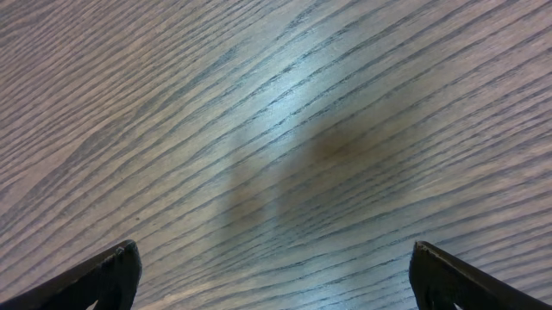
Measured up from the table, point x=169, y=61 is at 0 millimetres.
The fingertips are 73 millimetres off the table.
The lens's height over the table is 161 millimetres.
